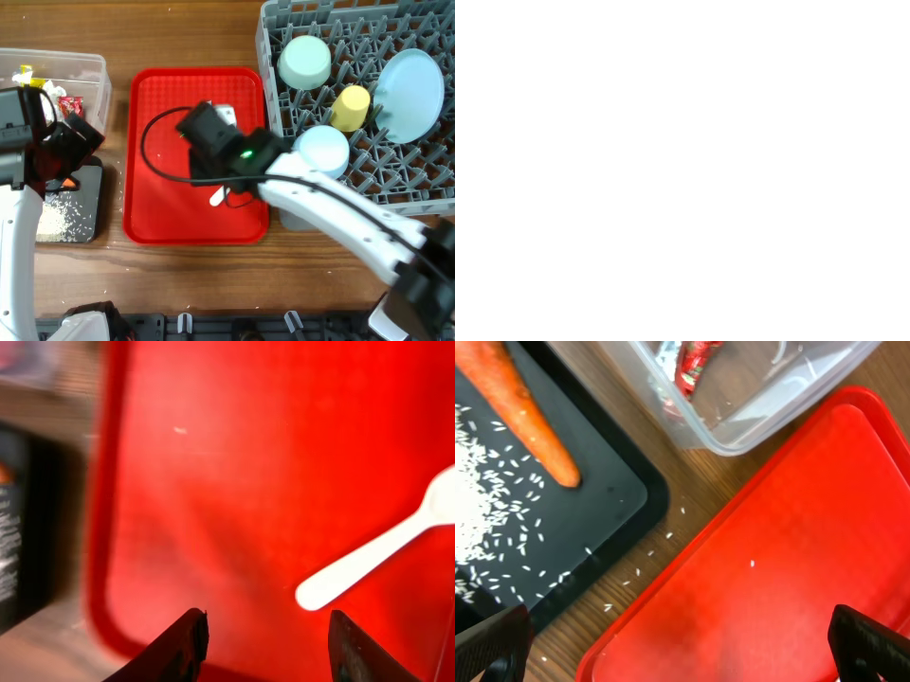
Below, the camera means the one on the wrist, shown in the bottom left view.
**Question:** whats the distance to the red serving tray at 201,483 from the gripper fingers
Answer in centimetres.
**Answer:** Around 16.9 centimeters.

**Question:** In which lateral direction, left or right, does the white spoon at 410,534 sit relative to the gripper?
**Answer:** Right.

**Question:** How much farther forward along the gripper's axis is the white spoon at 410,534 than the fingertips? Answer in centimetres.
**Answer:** Around 10.9 centimeters.

